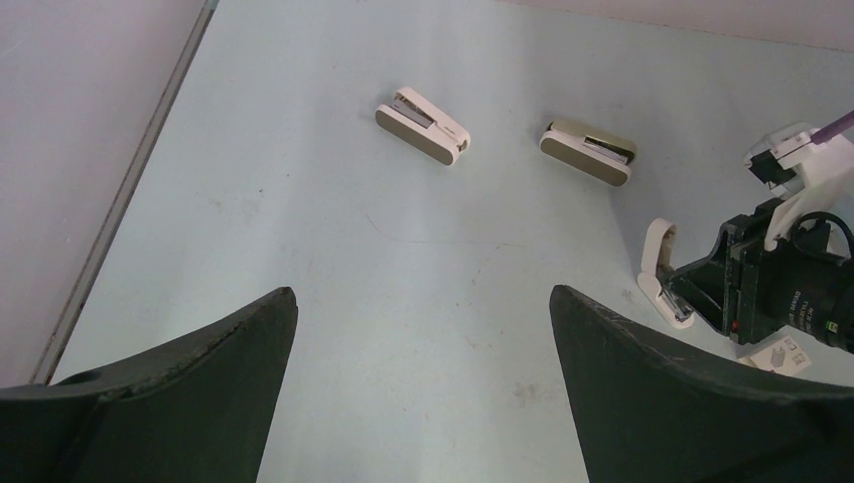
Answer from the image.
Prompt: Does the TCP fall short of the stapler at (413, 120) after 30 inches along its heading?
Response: No.

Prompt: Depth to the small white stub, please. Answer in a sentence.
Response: The small white stub has a depth from the camera of 15.8 inches.

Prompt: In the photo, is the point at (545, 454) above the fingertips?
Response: No.

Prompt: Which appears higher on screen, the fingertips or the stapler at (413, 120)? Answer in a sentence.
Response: In the image, the stapler at (413, 120) appears higher than the fingertips.

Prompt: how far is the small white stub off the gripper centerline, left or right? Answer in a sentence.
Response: I need to move sideways to line up with the small white stub, and the move is 13.1 inches to the right.

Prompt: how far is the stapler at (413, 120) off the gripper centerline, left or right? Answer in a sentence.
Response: Measured sideways from the fingers, the position of the stapler at (413, 120) is 0.6 inches to the left.

